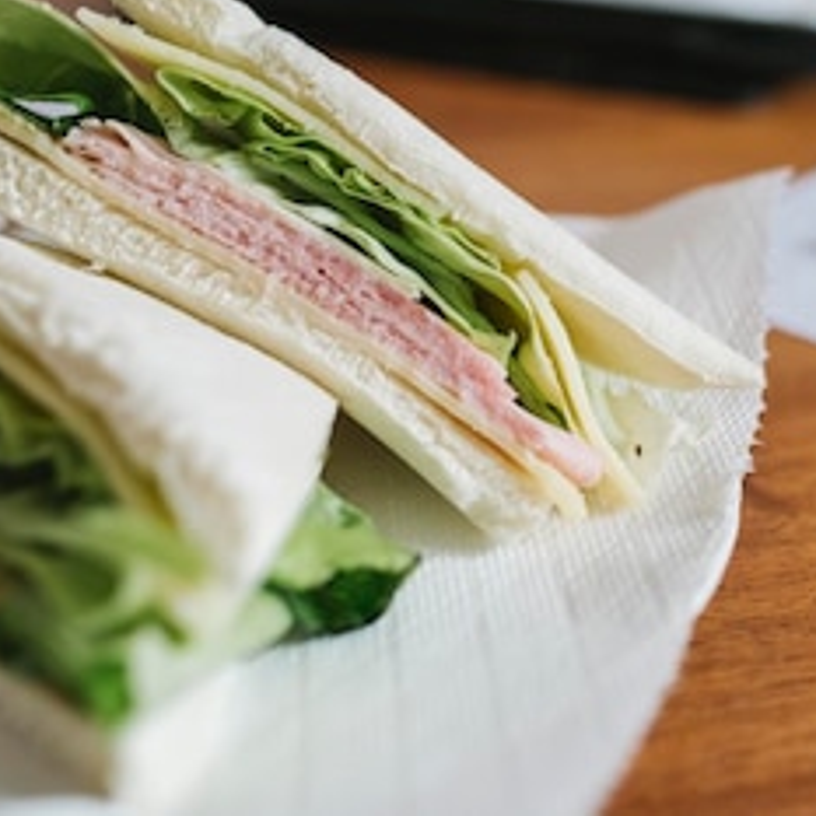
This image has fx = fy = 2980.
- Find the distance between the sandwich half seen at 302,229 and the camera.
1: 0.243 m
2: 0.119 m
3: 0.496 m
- 3: 0.496 m
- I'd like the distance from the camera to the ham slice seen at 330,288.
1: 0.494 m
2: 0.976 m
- 1: 0.494 m
